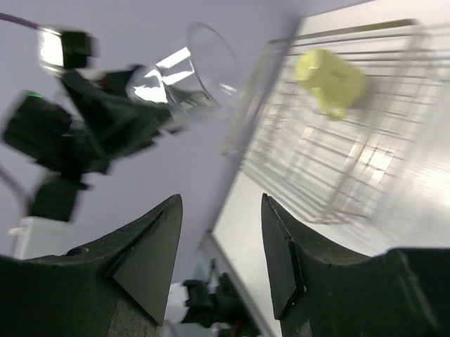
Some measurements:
Q1. Suppose two grippers wait at opposite side edges of the image. Which one, right or left, has the longer reach to the yellow mug?
A1. left

Q2. Measuring the gap starting at the gripper and ending at the yellow mug, which direction would the ruler point, from the camera's view, right or left?
A2. right

